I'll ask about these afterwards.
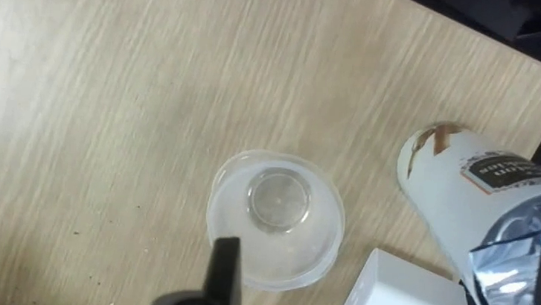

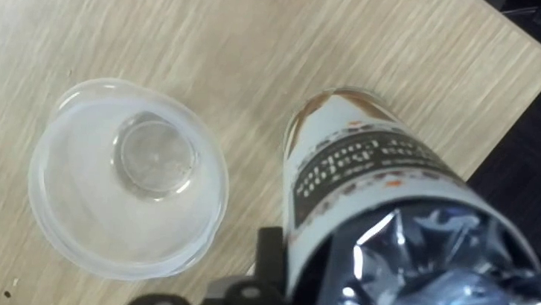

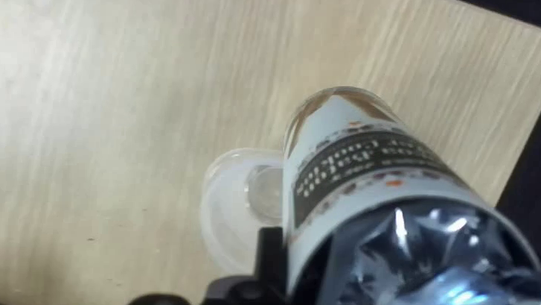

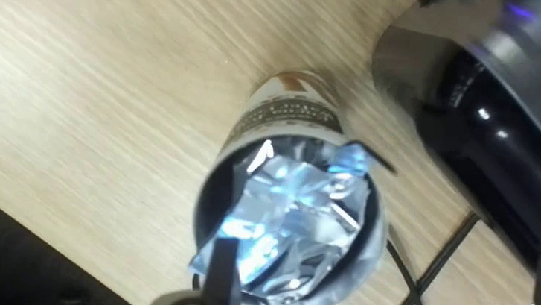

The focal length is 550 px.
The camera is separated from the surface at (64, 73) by 37.9 centimeters.
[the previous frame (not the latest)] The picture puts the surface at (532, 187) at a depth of 114.4 centimeters.
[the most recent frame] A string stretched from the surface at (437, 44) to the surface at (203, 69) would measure 19.1 centimeters.
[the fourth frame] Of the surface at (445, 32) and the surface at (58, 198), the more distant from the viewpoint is the surface at (58, 198).
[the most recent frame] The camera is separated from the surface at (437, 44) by 22.1 centimeters.
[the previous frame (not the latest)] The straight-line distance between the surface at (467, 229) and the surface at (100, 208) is 38.1 centimeters.
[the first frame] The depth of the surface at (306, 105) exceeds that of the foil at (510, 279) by 19.9 centimeters.
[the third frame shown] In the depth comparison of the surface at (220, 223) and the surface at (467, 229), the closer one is the surface at (467, 229).
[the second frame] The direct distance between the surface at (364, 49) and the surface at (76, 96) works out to 15.4 centimeters.
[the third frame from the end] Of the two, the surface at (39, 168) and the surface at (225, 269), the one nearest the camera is the surface at (39, 168).
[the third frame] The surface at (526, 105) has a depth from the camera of 38.8 centimeters.
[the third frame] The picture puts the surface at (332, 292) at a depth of 13.1 centimeters.
